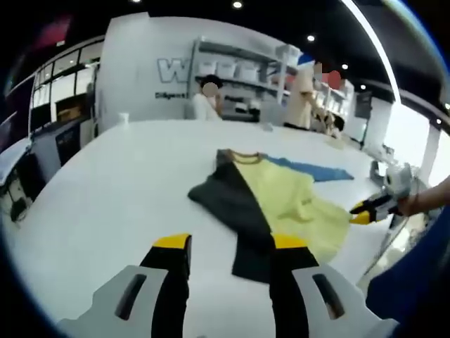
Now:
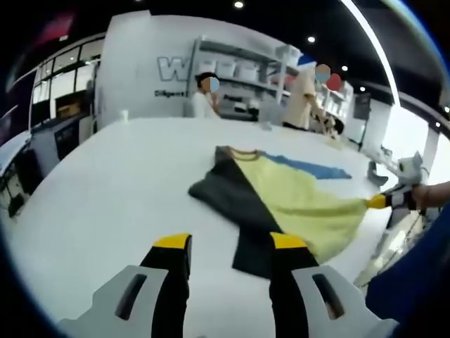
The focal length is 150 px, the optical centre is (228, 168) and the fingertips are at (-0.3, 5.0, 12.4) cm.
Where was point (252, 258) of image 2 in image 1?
[250, 264]
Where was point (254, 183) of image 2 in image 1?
[254, 187]
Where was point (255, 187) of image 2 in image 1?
[255, 192]
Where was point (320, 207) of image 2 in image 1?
[319, 210]
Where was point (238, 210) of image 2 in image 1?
[236, 217]
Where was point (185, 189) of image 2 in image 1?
[184, 192]
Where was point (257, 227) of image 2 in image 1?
[256, 233]
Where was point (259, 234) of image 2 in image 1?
[256, 242]
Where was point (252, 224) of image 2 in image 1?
[251, 231]
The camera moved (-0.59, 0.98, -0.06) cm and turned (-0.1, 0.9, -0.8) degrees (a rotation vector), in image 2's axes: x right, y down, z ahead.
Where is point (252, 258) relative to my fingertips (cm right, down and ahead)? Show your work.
Same point in image 1: (250, 264)
Lens distortion: too large to triangulate
Depth by eye ≈ 18.2 cm
Right of the camera ≈ 3.4 cm
Down from the camera ≈ 12.5 cm
From the fingertips = (right, down, depth) − fingertips = (3.4, 12.5, 18.2) − (-0.3, 5.0, 12.4) = (3.7, 7.5, 5.8) cm
Would the fingertips close on that exact spot? no
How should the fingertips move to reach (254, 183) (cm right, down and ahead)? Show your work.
Same point in image 1: (254, 187)
Lens distortion: small
Without the rotation = (254, 187) rotated by (0.1, -0.9, 0.8) degrees = (251, 187)
Shift in y = 187 − 183 = 4 px, too small to triangulate
Depth by eye ≈ 35.0 cm
Right of the camera ≈ 6.2 cm
Down from the camera ≈ 3.4 cm
From the fingertips = (right, down, depth) − fingertips = (6.2, 3.4, 35.0) − (-0.3, 5.0, 12.4) = (6.5, -1.6, 22.6) cm
Would the fingertips close on that exact spot? no
